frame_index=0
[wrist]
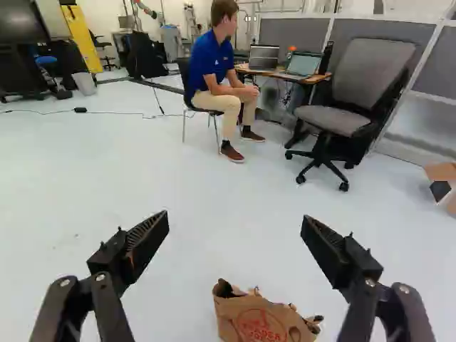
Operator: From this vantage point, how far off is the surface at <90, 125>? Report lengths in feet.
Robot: 8.0 feet.
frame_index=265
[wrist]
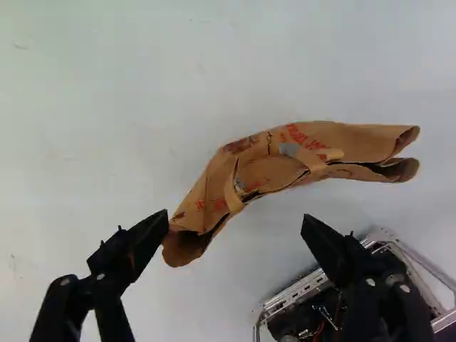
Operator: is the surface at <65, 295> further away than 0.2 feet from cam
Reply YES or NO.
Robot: YES.
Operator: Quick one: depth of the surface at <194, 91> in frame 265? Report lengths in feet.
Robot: 1.6 feet.
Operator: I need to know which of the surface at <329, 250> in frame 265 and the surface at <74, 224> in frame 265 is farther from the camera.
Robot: The surface at <74, 224> in frame 265.
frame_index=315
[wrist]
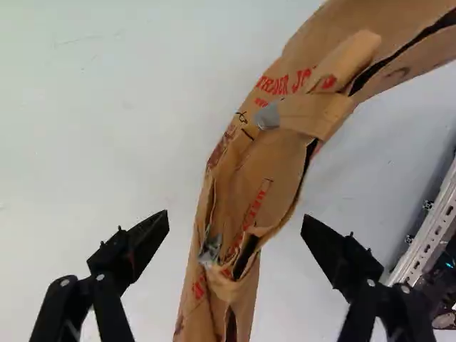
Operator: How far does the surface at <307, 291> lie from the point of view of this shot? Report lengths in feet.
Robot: 1.8 feet.
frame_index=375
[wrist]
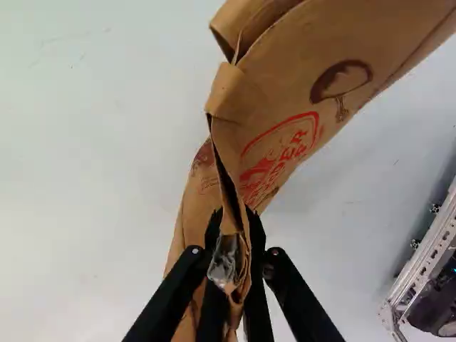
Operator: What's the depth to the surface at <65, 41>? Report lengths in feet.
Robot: 1.1 feet.
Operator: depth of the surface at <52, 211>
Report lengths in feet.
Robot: 1.6 feet.
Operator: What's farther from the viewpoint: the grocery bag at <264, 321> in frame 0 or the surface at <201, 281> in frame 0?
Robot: The surface at <201, 281> in frame 0.
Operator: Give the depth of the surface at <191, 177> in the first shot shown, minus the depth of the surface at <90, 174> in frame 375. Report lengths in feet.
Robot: 3.7 feet.
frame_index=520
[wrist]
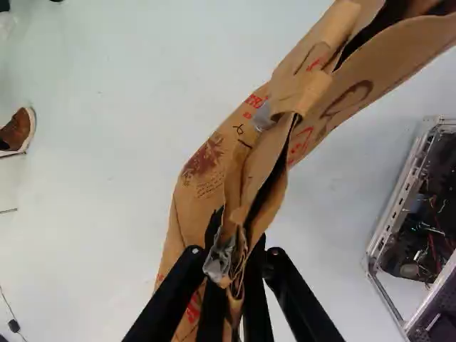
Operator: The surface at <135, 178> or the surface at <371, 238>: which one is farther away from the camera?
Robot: The surface at <135, 178>.
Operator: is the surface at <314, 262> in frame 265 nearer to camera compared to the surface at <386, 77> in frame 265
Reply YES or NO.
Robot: NO.
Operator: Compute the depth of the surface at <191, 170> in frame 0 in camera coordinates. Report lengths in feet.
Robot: 5.4 feet.
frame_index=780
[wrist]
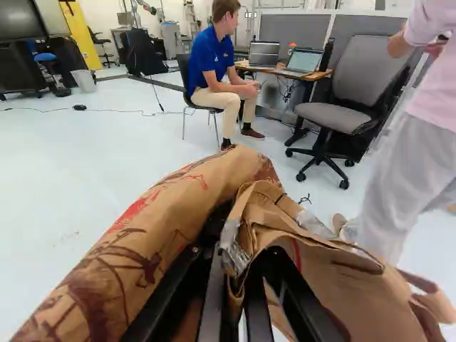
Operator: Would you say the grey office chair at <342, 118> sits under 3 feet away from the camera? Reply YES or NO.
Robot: NO.
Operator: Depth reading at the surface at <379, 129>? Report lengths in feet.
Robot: 5.3 feet.
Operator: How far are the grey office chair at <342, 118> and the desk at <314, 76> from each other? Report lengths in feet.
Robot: 1.6 feet.
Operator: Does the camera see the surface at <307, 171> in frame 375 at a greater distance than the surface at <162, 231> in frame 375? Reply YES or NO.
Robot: NO.
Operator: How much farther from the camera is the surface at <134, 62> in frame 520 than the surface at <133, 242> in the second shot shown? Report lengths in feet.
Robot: 1.8 feet.
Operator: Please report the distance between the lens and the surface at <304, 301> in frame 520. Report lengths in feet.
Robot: 0.3 feet.
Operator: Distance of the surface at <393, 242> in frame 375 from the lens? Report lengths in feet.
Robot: 1.4 feet.
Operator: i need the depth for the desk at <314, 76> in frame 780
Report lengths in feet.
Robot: 4.7 feet.
